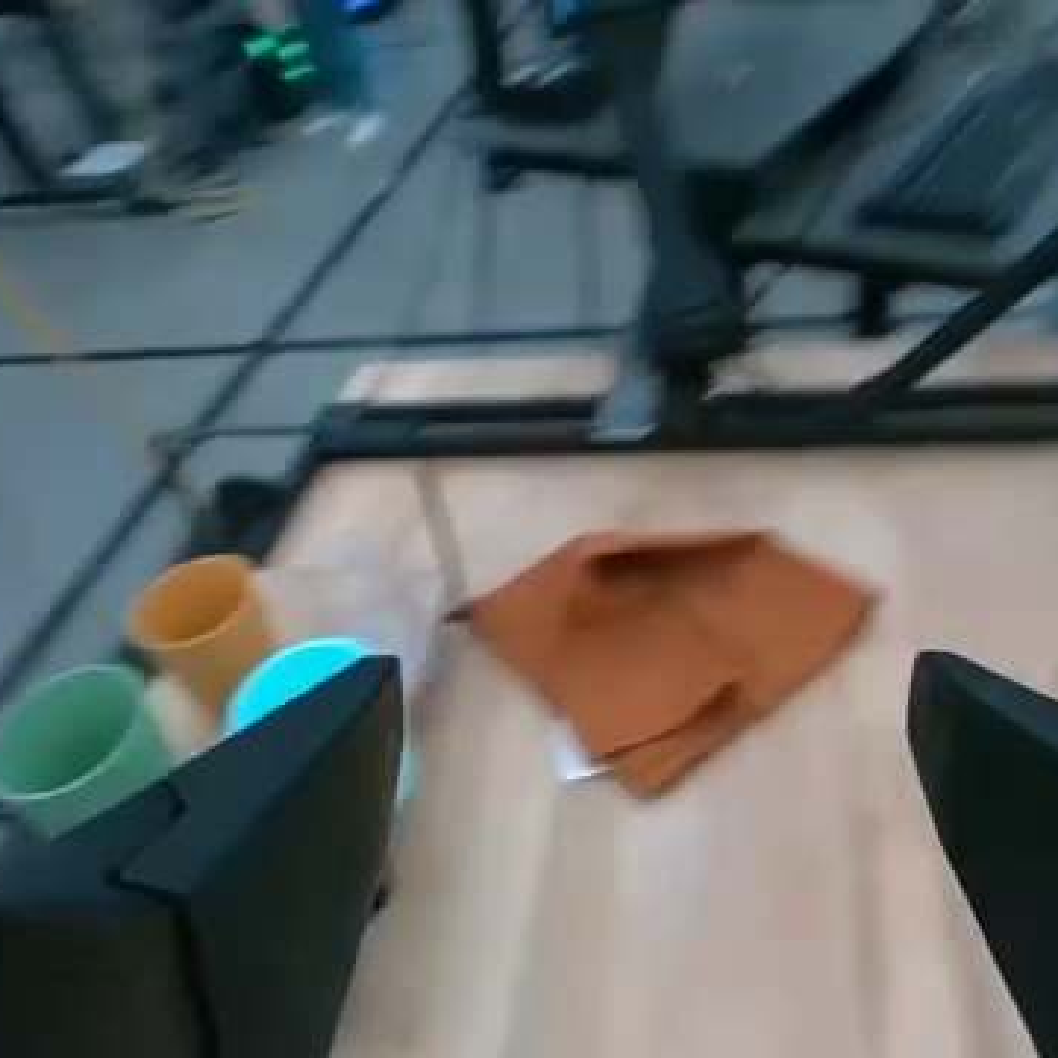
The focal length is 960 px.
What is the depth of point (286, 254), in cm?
367.3
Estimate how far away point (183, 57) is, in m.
4.35
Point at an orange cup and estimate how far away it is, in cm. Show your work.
Position in the image: (198, 615)
Edge pixels: (164, 673), (258, 579)
Apparent size = sqrt((258 - 164)^2 + (673 - 579)^2) = 133 px
Actual size: about 7.7 cm
Depth = focal length * actual size / apparent size = 960 * 7.7 / 133 = 55.6 cm
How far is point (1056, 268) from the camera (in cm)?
73.1
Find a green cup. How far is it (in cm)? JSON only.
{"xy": [69, 724], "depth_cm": 51.8}
